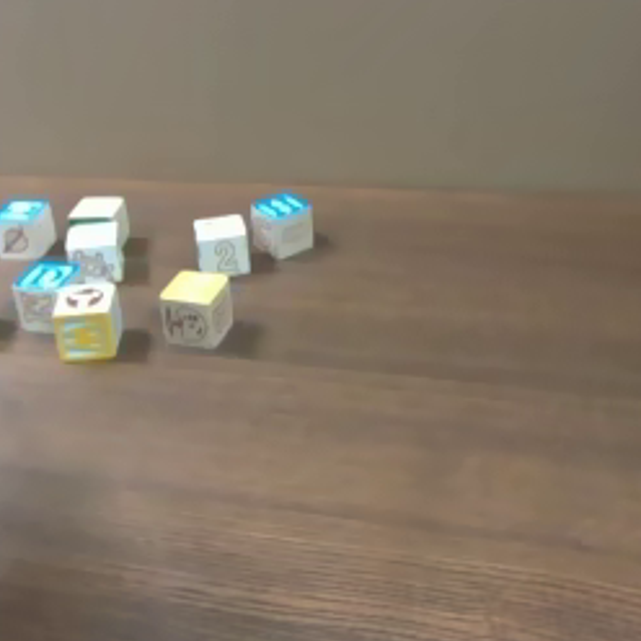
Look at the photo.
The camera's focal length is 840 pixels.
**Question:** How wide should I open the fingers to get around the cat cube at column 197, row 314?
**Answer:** I'd put it at 3.7 centimeters.

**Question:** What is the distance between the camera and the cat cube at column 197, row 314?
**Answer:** I'd estimate 44.8 centimeters.

